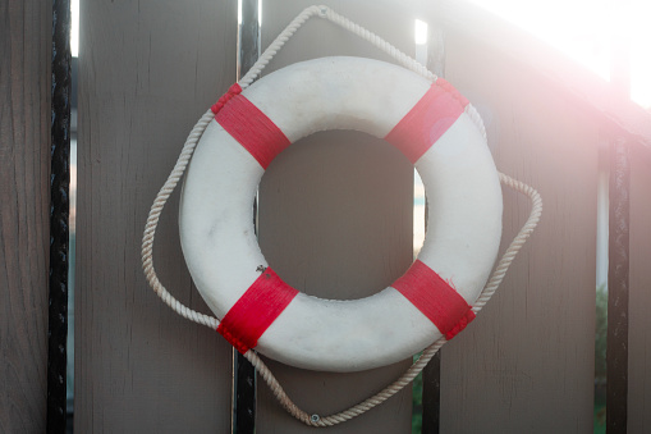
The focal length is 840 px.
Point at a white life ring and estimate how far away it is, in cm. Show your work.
Location: (377, 117)
Opposite edges: (196, 281), (487, 150)
Apparent size = sqrt((487 - 196)**2 + (281 - 150)**2) = 319 px
Actual size ~ 42.0 cm
Depth = focal length * actual size / apparent size = 840 * 42.0 / 319 = 110.6 cm
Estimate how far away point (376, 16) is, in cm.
121.1
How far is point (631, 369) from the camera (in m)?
1.288
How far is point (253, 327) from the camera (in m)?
1.080
